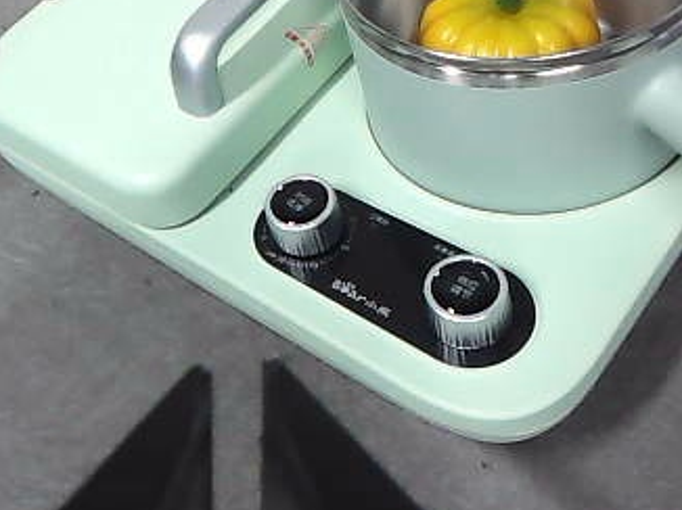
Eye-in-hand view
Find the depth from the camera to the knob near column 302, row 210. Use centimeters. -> 41.7
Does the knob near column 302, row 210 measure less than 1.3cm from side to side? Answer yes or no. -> no
